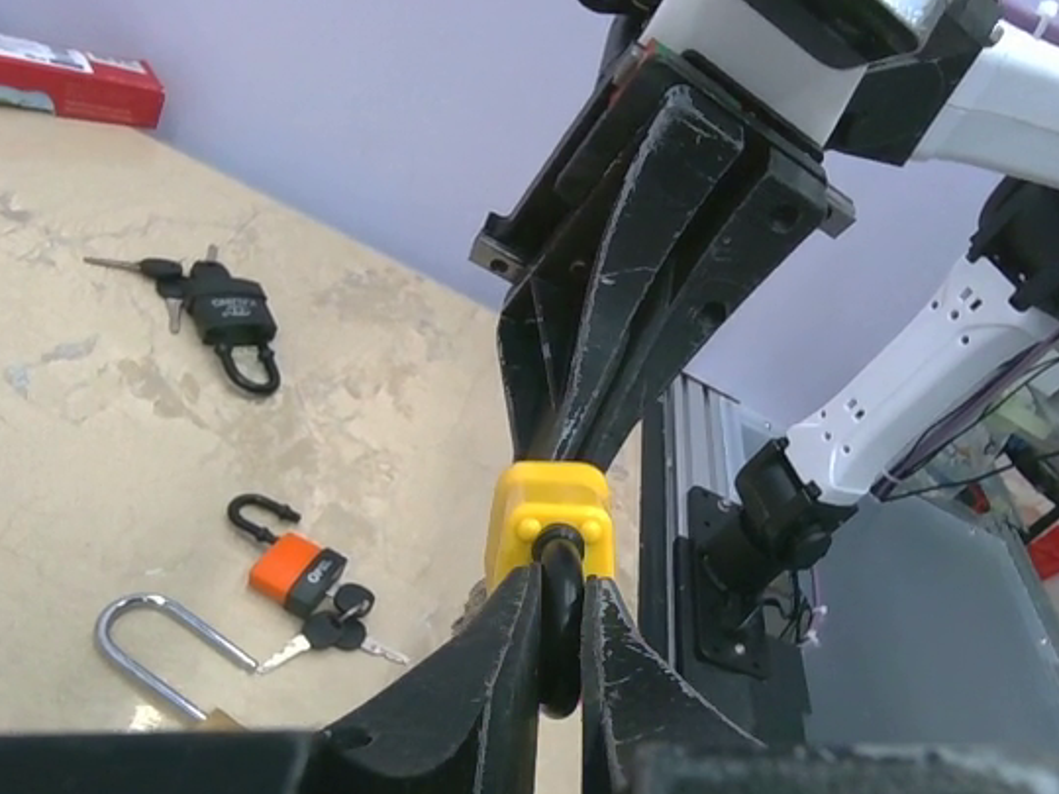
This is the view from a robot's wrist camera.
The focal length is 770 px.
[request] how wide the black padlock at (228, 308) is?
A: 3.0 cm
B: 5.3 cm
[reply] B
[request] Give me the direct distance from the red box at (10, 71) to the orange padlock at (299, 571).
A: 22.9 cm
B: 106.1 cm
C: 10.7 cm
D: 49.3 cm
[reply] D
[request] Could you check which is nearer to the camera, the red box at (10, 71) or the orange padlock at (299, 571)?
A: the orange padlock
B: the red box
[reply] A
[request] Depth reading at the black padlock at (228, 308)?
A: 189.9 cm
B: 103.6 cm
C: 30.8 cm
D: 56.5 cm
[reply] D
